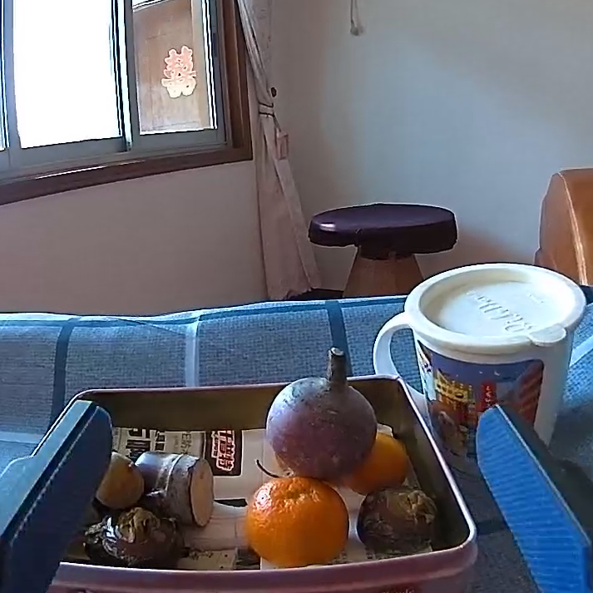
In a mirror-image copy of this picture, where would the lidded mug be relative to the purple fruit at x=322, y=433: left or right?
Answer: Left
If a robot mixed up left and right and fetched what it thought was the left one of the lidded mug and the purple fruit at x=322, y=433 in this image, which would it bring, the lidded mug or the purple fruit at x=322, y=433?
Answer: The lidded mug
